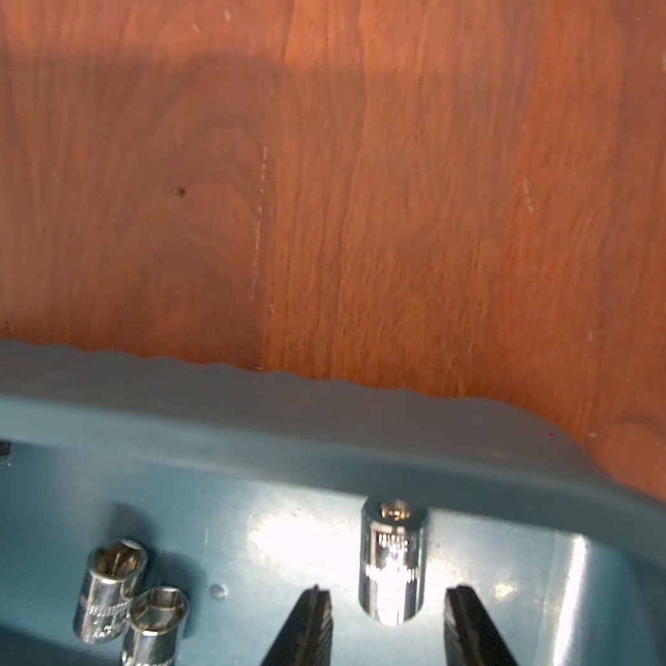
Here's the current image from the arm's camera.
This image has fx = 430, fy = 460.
(1) In which direction, rightward or leftward from the camera, would a sideways sweep of the chrome socket at (392, 523) bring it into contact with the short socket at (117, 560)?
Solution: Leftward.
(2) If x were measured rightward from the left edge, which of the short socket at (117, 560) and the image centre would have the higher x, the object or the centre?
Solution: The centre.
